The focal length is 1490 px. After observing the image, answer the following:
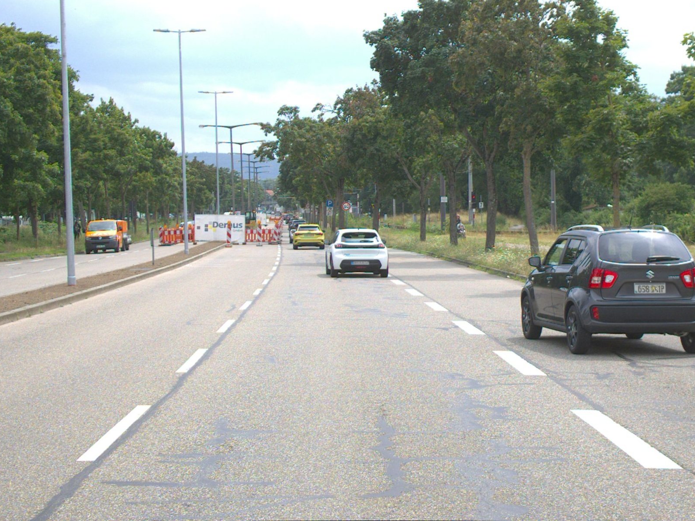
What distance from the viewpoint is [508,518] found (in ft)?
26.2

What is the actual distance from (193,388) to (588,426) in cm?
424

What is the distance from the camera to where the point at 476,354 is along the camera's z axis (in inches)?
711

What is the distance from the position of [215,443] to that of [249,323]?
1261 centimetres

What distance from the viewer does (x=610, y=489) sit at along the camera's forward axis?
9020 millimetres

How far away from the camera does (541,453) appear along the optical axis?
10.4 meters

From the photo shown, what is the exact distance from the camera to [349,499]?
863cm

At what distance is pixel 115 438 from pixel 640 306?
26.2 feet

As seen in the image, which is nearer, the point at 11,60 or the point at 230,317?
the point at 230,317

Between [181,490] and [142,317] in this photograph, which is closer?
[181,490]

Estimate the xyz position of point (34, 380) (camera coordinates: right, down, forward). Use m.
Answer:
(-3.13, 1.20, 14.91)

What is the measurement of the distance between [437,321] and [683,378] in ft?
28.3

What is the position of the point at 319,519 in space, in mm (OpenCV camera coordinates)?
(-150, 1383, 8004)

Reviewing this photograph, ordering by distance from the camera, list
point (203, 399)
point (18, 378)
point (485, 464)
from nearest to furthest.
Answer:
point (485, 464), point (203, 399), point (18, 378)

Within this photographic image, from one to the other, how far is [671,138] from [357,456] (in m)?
26.3

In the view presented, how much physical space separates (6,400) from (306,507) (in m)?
5.71

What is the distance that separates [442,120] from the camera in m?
69.4

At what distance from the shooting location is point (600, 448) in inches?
417

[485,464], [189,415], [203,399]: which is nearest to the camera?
[485,464]

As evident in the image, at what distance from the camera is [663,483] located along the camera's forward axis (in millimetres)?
9250

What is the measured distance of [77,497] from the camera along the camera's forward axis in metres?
8.62

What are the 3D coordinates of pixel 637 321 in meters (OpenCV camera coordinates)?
(3.36, 0.70, 17.19)
